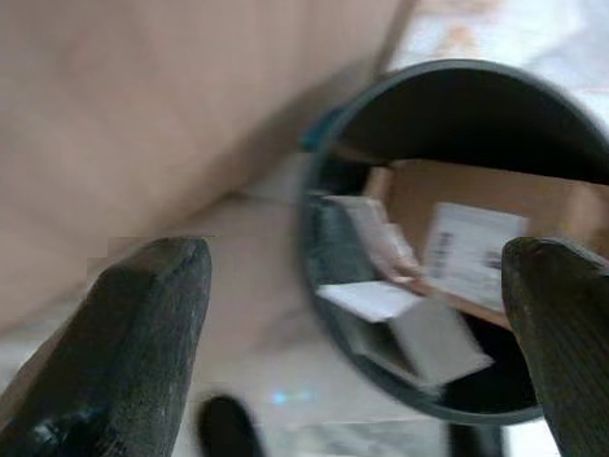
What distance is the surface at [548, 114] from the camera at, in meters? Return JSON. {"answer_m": 0.449}
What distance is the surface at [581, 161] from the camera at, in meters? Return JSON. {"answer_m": 0.457}
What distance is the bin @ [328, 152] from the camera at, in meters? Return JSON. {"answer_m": 0.401}
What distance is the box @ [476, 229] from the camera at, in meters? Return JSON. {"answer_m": 0.513}
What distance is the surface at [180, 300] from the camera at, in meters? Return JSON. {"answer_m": 0.083}
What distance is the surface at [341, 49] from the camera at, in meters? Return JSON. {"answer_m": 0.410}
